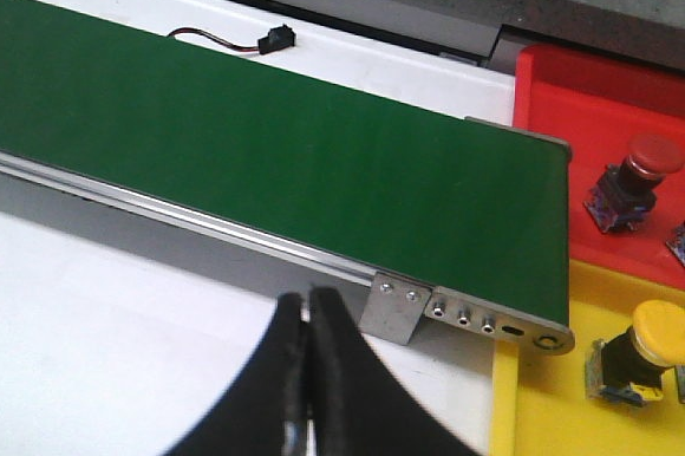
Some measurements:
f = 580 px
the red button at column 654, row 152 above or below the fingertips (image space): above
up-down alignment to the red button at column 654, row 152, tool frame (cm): 5.7 down
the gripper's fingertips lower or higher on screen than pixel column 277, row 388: higher
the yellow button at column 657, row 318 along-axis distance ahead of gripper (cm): 18.2
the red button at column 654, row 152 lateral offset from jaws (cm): 24.1 to the right
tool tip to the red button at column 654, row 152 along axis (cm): 29.5
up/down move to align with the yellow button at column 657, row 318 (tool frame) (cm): 11.7 down
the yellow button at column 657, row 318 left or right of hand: right
